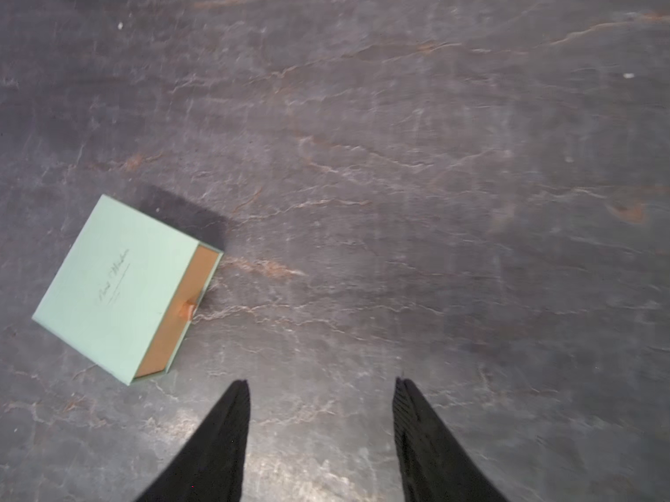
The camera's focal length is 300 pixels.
In reality, the box is 9.6 centimetres wide.
Judging by eye, the box is 19.3 centimetres from the camera.
